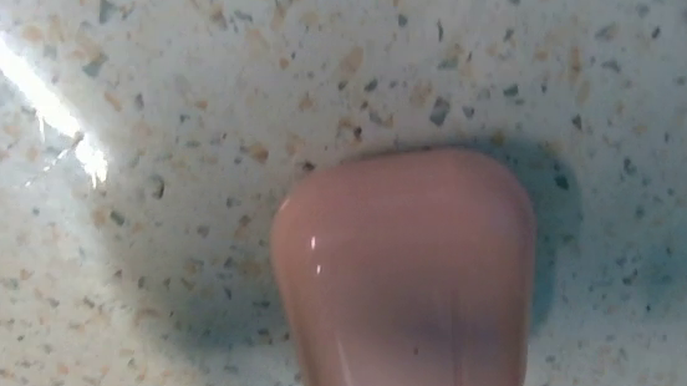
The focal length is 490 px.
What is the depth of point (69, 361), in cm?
10.6
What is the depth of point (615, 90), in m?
0.085
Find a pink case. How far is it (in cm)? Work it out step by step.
Pixel: (403, 293)
Edge pixels: (285, 310), (533, 280)
Apparent span = √((533 - 285)² + (310 - 280)²) = 250 px
Real span ≈ 4.5 cm
Distance = focal length · real span / apparent span = 490 · 4.5 / 250 = 8.8 cm
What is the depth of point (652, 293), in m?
0.108
